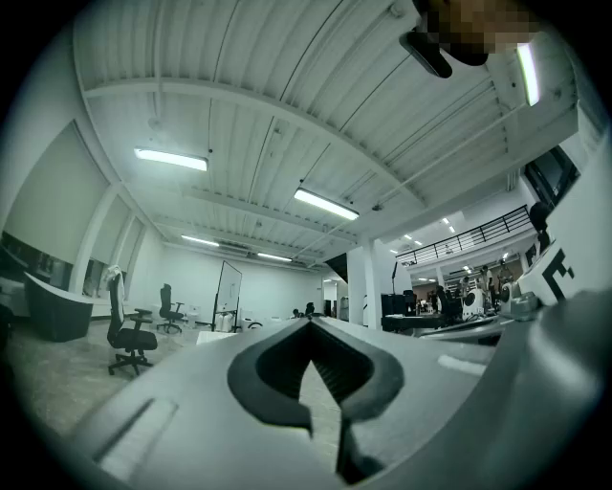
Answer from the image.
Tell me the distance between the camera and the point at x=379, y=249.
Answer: 13.5 ft, roughly.
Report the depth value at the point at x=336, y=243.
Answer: It's about 14.1 ft away.
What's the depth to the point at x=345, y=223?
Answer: Looks like 9.0 ft.
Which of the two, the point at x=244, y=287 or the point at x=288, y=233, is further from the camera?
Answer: That's the point at x=244, y=287.
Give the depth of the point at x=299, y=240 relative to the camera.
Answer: The camera is 13.8 ft from the point at x=299, y=240.
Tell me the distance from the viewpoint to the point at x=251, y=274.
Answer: 15.7 ft from the camera.
